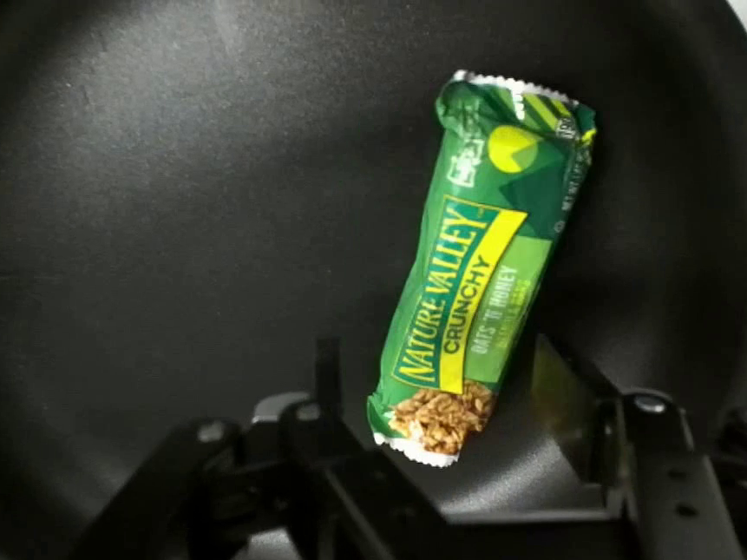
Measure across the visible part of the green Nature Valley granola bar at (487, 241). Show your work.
True span ≈ 13.3 cm
Edges: (436, 466), (524, 82)
Span in pixels = √((524 - 436)² + (466 - 82)²) = 394 px
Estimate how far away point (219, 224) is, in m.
0.218
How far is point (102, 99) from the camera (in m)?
0.201
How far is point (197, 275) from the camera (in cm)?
22.7
